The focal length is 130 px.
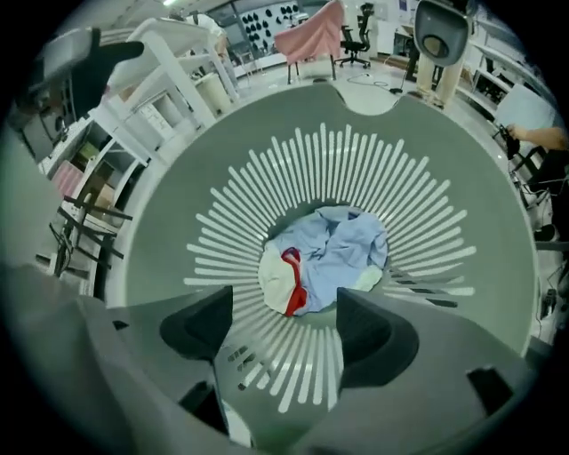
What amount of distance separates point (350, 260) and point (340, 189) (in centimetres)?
16.0

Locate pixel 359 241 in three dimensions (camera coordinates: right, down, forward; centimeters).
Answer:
(15.9, 3.8, 26.4)

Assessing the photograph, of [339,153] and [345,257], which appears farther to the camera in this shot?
[345,257]

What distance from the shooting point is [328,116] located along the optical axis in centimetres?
16.6

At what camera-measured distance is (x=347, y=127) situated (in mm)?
171

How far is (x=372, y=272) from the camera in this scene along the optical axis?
0.25 m

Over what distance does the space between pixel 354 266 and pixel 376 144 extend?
0.24 m

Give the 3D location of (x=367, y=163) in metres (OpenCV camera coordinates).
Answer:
(0.146, -0.108, 0.204)

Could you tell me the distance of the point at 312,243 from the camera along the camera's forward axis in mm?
305

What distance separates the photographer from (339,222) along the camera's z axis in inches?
11.67

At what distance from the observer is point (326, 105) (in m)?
0.15

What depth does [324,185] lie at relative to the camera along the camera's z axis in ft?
0.95

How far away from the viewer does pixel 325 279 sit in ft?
0.89

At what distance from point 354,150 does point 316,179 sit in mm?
100

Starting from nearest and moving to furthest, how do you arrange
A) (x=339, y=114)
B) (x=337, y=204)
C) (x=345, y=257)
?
(x=339, y=114) < (x=345, y=257) < (x=337, y=204)

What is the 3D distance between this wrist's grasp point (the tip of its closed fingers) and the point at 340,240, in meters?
0.22

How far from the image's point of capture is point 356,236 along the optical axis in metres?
0.27

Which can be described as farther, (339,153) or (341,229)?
(341,229)

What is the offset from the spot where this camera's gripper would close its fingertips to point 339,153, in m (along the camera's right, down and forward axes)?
(0.105, -0.182, 0.112)

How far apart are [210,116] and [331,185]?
75.9cm

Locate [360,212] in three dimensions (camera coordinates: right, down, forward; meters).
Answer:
(0.175, -0.025, 0.287)

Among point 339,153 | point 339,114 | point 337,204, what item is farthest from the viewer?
point 337,204

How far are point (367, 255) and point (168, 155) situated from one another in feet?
6.14

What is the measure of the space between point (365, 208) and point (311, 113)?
22.5 cm
